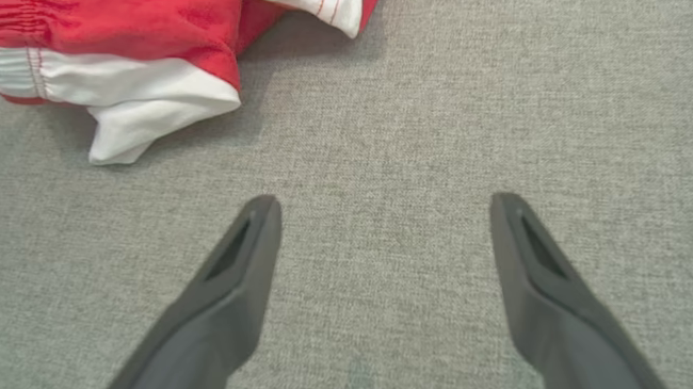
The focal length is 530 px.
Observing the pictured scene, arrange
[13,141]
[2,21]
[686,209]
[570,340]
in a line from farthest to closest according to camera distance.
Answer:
[13,141]
[2,21]
[686,209]
[570,340]

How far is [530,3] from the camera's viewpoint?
0.211 metres

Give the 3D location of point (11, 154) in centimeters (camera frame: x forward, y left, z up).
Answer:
(24.3, 15.3, 1.9)

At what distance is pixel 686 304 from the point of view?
145 mm

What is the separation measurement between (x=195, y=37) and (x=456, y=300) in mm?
129

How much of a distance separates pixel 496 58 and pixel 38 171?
20.0 centimetres

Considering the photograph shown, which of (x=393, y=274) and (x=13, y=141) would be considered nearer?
(x=393, y=274)

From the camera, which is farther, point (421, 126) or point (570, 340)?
point (421, 126)

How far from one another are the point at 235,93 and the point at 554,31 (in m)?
0.126

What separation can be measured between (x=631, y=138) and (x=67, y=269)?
20.9 centimetres

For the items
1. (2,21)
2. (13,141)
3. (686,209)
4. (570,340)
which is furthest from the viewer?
(13,141)

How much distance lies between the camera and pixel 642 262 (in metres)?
0.153

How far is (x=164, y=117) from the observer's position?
0.203 meters

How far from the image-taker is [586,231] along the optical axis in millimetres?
160

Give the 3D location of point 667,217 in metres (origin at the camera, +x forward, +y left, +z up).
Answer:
(0.156, -0.098, -0.007)

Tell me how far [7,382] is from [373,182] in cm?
14.9

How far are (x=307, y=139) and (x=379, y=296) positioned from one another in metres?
0.069

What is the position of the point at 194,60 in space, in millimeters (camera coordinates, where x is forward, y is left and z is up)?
(195, 56, 50)

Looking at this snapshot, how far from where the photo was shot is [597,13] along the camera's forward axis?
0.200 meters

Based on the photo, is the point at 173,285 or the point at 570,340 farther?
the point at 173,285

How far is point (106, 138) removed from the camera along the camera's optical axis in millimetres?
206

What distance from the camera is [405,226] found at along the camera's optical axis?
176 mm

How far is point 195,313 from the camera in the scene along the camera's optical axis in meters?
0.079
